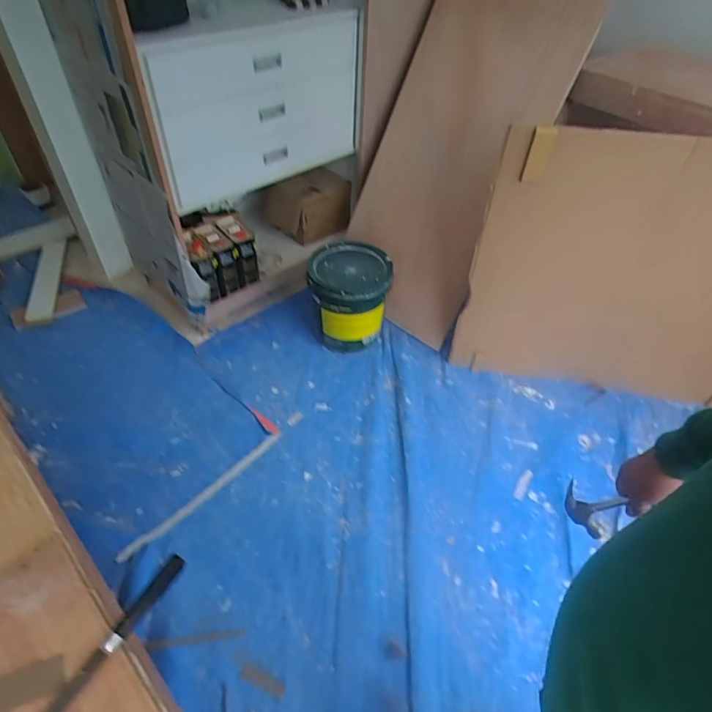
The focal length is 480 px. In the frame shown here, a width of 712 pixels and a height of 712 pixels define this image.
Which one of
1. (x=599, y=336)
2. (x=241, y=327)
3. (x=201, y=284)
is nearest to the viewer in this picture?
(x=599, y=336)

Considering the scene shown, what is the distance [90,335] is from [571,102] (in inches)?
71.97

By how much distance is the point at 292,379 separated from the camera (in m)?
1.741

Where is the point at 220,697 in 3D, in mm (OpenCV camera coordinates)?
(-303, 763, 1076)

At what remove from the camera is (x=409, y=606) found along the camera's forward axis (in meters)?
1.205

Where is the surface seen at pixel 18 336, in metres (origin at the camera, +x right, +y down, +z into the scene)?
(-1.332, -0.077, 1.903)

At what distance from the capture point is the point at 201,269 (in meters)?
1.742

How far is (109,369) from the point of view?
5.698 feet

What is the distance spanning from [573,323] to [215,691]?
1420mm

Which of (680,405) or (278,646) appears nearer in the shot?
(278,646)

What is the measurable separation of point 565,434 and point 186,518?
1202 millimetres

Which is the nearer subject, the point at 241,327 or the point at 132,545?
the point at 132,545

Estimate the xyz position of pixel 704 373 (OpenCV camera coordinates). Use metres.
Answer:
(1.131, 0.058, 1.564)

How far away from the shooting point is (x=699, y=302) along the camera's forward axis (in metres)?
1.427

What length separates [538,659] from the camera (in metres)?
1.138

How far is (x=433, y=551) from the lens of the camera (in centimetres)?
130.6

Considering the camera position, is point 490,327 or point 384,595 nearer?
point 384,595

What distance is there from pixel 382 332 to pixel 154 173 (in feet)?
3.059

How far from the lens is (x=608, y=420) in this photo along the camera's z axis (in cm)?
161.5

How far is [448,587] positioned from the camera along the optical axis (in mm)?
1246

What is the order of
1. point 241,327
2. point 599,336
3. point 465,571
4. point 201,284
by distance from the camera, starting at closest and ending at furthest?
point 465,571, point 599,336, point 201,284, point 241,327

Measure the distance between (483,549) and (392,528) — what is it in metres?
0.252

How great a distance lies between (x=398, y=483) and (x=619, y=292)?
87.1 cm
